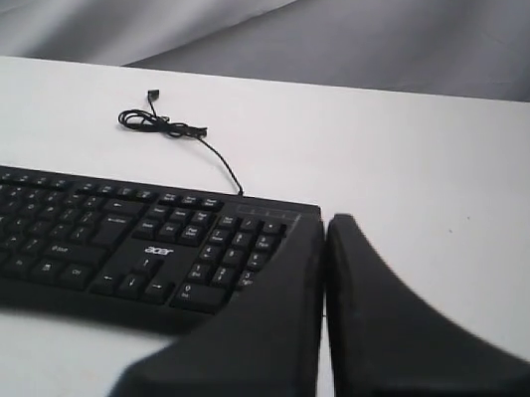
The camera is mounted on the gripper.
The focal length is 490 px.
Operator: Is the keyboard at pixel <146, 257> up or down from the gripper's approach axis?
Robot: Move the gripper down.
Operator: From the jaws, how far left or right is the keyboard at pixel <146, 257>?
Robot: Best guess: 12.9 cm left.
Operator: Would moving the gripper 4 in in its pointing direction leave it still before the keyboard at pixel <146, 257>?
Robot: yes
